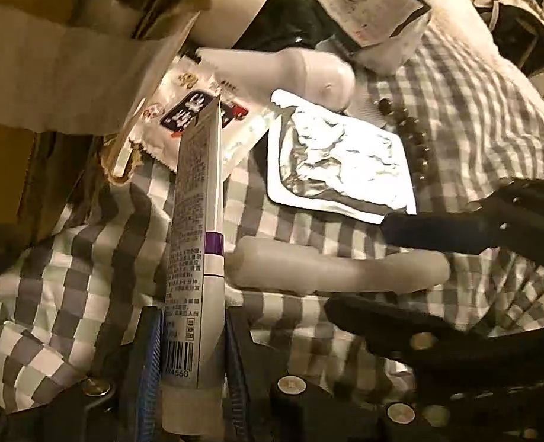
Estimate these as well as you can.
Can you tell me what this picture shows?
A slim printed box held between dark gripper fingers, above a checked cloth scattered with pale tubes, packets and other small items.
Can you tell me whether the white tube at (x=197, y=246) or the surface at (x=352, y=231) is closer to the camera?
The white tube at (x=197, y=246).
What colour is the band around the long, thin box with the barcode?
Purple.
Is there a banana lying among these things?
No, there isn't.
